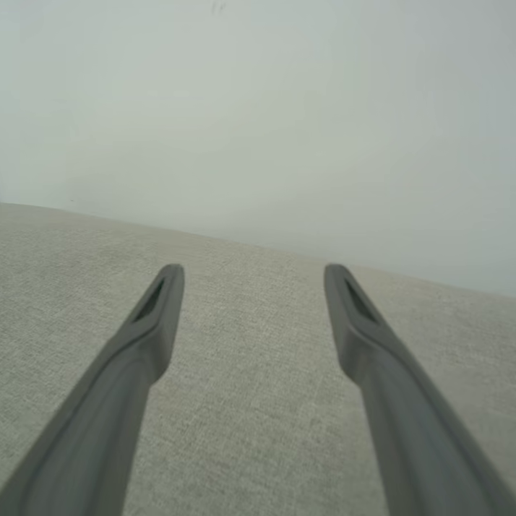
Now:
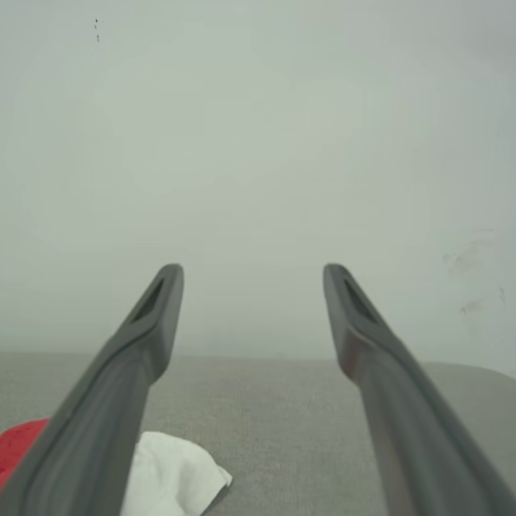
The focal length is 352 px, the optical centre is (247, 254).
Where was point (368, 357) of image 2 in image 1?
on the gripper
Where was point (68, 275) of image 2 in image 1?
[214, 143]
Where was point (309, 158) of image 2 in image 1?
out of view
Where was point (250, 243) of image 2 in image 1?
[493, 110]
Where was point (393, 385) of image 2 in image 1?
on the gripper
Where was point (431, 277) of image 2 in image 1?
out of view
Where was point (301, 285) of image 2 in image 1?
out of view
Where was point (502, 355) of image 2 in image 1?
out of view
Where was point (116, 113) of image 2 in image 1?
out of view
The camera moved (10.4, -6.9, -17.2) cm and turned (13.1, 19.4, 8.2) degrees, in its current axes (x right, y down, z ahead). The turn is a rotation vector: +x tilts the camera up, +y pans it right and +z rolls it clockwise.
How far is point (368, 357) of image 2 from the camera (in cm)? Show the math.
Match in image 1: it moves with the camera, so can't triangulate
Depth by eye ≈ 7.6 cm
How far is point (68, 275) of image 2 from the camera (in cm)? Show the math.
Match in image 1: (214, 143)
Lens distortion: small
Corrected for the turn = (214, 143) rotated by (-13.1, -19.4, -8.2) degrees = (78, 236)
Shift in y = 236 - 275 = -39 px
Pixels from centre = 236 - 254 = -18 px
Depth = (focal length × move down - pixels from centre × move ahead) / shift = (352 × (-6.9) - (-18) × (-17.2)) / (-39) = (-2428.8 - 309.6) / (-39) = -2738.4 / (-39) = 70.2 cm
